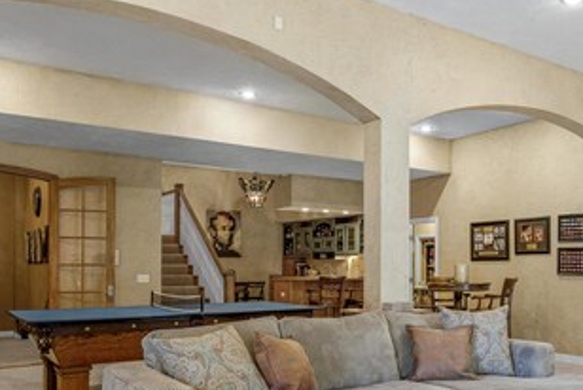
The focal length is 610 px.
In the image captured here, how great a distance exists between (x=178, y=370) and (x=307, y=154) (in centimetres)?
517

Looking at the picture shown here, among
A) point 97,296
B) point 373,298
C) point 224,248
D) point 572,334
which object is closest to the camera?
point 373,298

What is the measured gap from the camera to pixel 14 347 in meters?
9.82

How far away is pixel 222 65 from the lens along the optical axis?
20.6 feet

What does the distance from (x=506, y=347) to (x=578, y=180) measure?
4.14 metres

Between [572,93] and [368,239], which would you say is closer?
[368,239]

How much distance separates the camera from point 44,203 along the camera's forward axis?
33.1 ft

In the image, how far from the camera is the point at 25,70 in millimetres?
6633

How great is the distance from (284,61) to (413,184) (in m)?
6.09

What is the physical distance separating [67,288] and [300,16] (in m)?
5.53

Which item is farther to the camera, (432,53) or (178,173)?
(178,173)

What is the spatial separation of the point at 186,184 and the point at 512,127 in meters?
7.37

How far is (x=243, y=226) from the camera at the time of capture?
13.6m

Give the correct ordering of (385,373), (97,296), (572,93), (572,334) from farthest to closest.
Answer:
(97,296), (572,334), (572,93), (385,373)

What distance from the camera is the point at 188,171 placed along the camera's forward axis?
1360 cm

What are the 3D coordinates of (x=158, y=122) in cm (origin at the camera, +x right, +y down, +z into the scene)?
(-139, -75, 715)

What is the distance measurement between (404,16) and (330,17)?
712 millimetres

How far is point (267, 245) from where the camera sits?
1384cm

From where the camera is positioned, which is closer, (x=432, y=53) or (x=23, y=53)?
(x=432, y=53)

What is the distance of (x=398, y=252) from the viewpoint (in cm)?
473

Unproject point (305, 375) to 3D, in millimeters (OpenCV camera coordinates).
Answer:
(82, 1018, 3357)

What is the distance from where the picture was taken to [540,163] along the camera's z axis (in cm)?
781

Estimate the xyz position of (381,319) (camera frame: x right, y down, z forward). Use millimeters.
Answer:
(620, 854, 4075)
